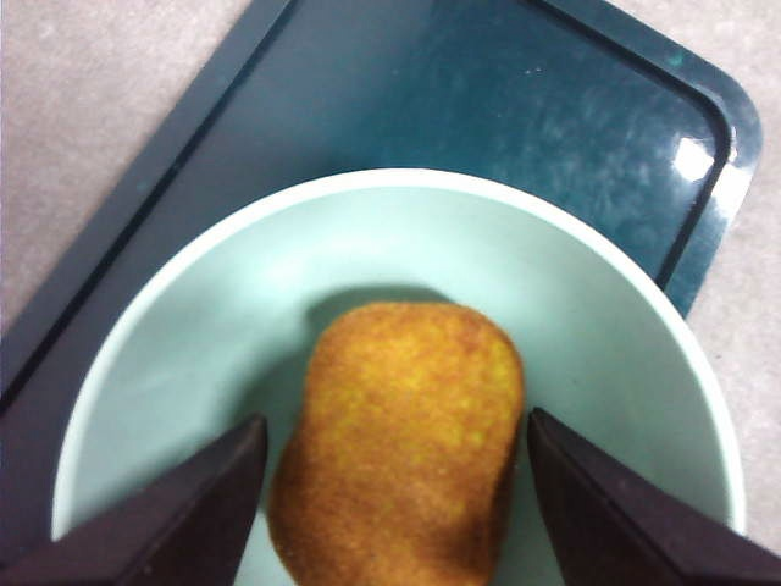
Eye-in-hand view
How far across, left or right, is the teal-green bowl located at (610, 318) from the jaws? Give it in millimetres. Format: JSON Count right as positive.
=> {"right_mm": 45}
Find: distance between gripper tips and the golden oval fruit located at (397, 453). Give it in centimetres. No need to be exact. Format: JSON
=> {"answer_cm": 1}
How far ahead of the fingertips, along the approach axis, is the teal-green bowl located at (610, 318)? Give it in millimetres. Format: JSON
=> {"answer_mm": 6}
